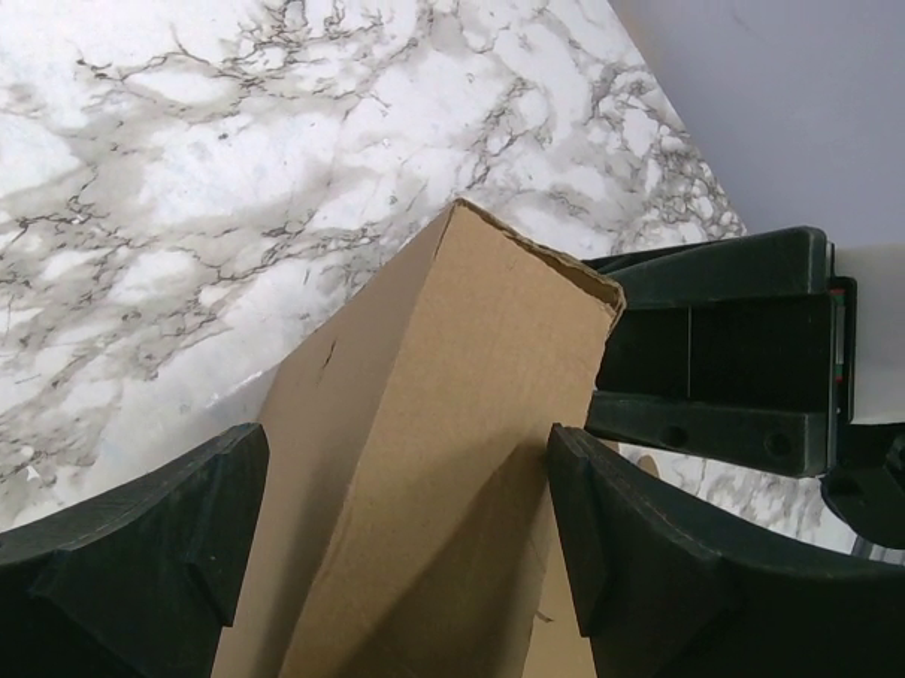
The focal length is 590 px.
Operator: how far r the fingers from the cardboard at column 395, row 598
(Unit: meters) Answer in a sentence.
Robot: Measured at the fingertips, my distance to the cardboard at column 395, row 598 is 0.039 meters.
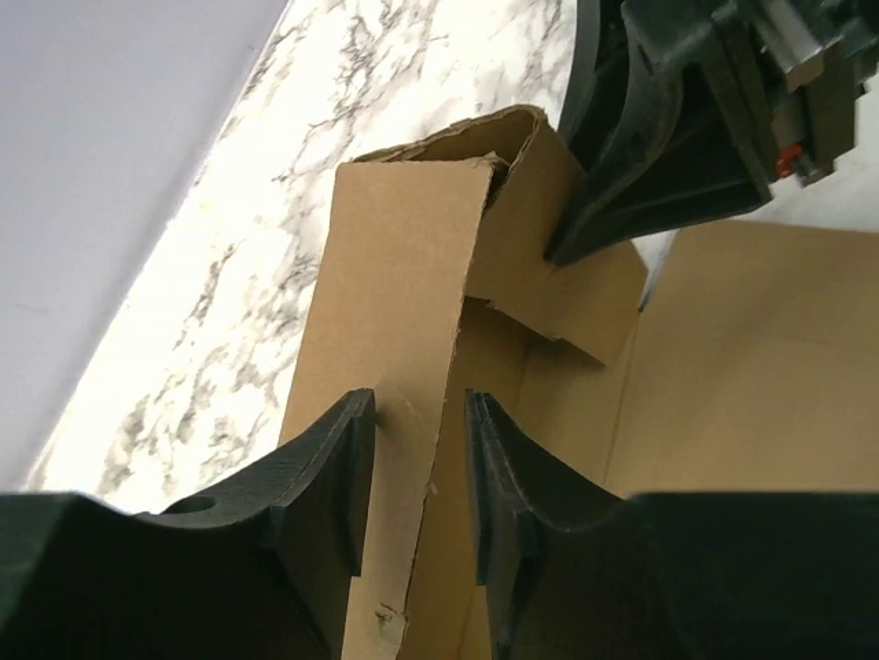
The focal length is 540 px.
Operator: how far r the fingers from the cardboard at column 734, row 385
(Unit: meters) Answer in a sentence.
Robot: Measured at the fingertips, my distance to the cardboard at column 734, row 385 is 0.213 meters.
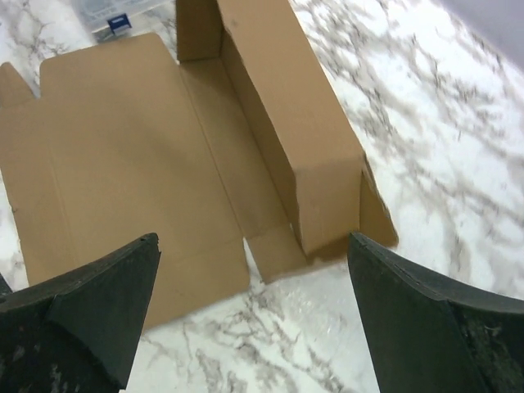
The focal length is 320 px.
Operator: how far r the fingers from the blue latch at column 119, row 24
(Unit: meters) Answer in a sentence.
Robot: Measured at the fingertips, my distance to the blue latch at column 119, row 24 is 0.405 meters.
